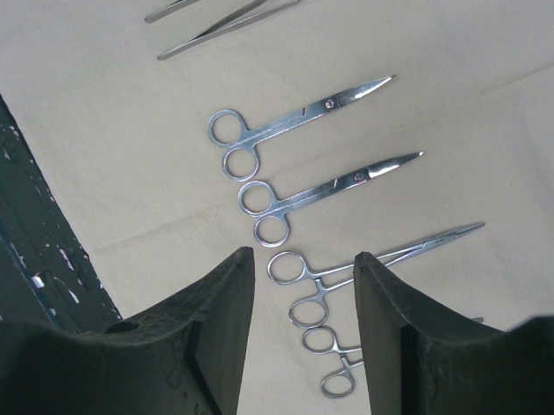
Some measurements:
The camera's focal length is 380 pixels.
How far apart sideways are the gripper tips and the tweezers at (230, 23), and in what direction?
left 0.051 m
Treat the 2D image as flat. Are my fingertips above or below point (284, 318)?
above
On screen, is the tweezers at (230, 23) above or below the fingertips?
above
